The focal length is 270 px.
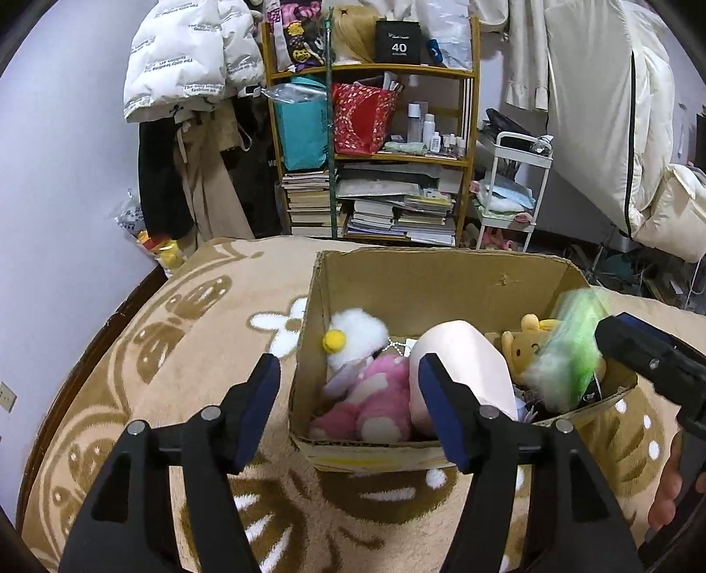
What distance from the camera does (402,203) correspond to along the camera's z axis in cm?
96.5

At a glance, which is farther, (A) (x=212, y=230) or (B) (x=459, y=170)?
(A) (x=212, y=230)

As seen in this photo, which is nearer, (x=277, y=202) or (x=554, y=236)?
(x=277, y=202)

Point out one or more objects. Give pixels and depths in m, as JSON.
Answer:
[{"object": "cardboard box", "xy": [425, 283], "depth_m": 0.229}, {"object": "yellow plush", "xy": [529, 349], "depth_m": 0.205}, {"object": "pink plush", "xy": [376, 402], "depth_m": 0.138}]

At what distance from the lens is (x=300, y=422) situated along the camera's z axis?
0.405 ft

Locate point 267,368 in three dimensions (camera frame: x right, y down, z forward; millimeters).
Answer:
(-32, 31, 97)

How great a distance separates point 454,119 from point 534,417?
3.516ft

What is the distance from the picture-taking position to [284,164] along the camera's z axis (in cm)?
89.3

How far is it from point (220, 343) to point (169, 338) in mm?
95

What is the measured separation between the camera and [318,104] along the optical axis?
70.3 cm

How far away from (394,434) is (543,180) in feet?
2.843

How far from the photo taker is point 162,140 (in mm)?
635

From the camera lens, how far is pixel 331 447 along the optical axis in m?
0.111

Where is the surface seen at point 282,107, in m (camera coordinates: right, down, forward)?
(-0.218, -0.563, 0.704)

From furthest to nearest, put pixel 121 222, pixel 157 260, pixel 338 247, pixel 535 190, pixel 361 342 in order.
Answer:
pixel 535 190
pixel 157 260
pixel 121 222
pixel 338 247
pixel 361 342

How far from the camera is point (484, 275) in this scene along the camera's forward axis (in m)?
0.222

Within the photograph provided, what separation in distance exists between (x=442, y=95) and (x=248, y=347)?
3.682 ft

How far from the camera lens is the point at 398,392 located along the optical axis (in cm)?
14.5
